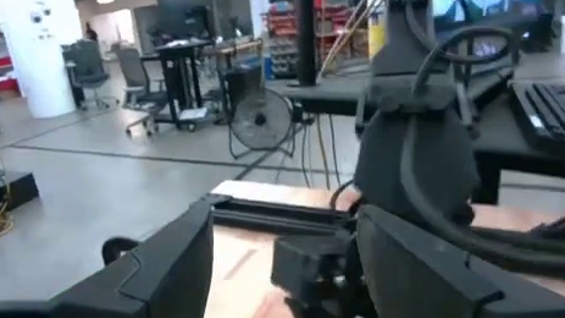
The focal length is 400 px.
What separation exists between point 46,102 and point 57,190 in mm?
2285

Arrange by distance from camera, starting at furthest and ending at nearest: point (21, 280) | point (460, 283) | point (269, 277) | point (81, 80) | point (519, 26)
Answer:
1. point (81, 80)
2. point (21, 280)
3. point (519, 26)
4. point (269, 277)
5. point (460, 283)

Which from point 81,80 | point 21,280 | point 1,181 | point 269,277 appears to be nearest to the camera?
point 269,277

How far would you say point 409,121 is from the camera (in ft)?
0.81

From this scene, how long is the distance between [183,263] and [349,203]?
2.178 feet

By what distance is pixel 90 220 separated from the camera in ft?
7.97

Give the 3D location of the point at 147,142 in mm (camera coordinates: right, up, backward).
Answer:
(-1382, 168, -3921)

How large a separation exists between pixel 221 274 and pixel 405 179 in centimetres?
40.3

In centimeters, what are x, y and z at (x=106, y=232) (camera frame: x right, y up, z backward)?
(-104.5, -43.9, -227.3)

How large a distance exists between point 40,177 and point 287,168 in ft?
6.87

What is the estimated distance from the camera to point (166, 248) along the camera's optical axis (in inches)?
3.00

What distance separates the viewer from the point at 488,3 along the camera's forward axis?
0.93 meters

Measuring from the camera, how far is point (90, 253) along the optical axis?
2.07 meters

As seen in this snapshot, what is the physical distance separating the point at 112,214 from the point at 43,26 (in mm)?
3219

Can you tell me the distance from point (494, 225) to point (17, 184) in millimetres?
2945

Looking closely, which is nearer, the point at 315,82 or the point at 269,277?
the point at 269,277

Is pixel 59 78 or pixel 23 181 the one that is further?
pixel 59 78

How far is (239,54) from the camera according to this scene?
4.36 m

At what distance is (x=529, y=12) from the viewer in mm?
1055

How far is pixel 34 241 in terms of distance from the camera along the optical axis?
2.22 m

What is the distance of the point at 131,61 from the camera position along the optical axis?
4244mm

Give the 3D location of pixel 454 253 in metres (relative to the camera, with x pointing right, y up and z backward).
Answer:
(0.033, -0.018, -0.079)

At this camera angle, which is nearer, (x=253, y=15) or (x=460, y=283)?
(x=460, y=283)
